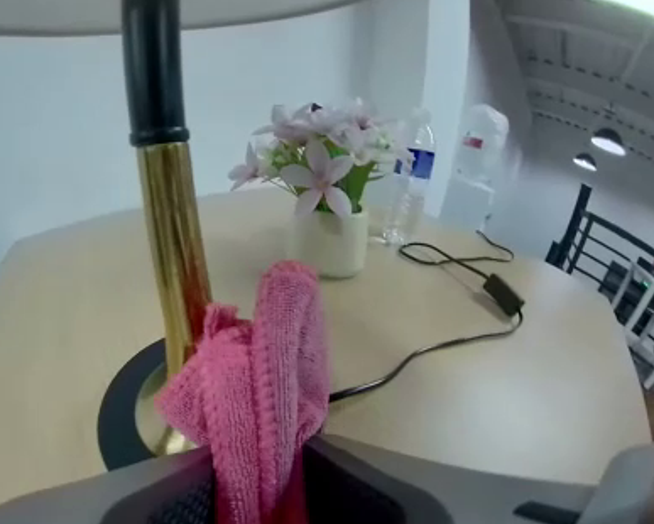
(1) Which one is closer up, the point at (130, 245) or the brass pole at (169, 278)? Tell me briefly.
Solution: The brass pole at (169, 278) is closer to the camera.
(2) Depth reading at the pink cloth at (267, 379), in centimeters? Tell me briefly.
Solution: Looks like 6.2 centimetres.
(3) Check whether the distance from the camera to the point at (348, 396) exceeds 9 centimetres. Reply YES or NO.
Solution: YES
(4) How far is the point at (416, 414) from where the picture was taken, in centimeters? Tell me briefly.
Solution: I'd say 15.7 centimetres.
